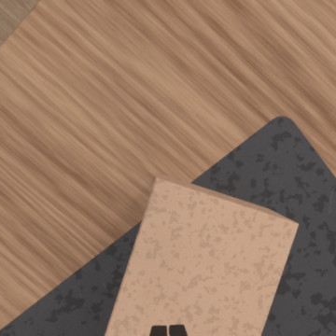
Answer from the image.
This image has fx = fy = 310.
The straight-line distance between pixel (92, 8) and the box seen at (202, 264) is 16.5 centimeters.
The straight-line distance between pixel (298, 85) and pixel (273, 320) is 15.2 centimeters.
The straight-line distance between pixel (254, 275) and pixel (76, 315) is 11.9 centimeters.
